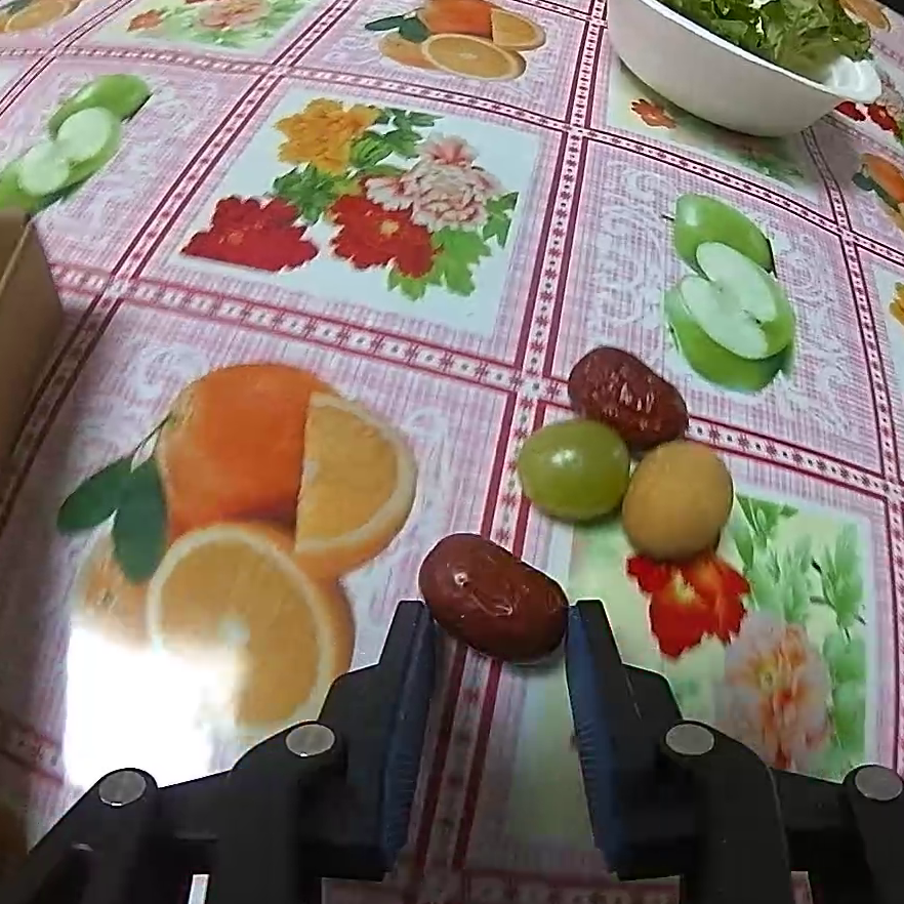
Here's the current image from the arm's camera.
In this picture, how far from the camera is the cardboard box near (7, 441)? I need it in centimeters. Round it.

12 cm

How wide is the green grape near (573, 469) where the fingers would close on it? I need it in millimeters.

26 mm

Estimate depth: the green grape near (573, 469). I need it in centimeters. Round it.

14 cm

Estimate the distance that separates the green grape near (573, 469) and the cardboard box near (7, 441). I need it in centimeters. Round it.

14 cm

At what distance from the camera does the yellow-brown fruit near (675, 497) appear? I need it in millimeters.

134 mm

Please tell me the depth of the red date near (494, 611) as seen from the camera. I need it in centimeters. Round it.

12 cm

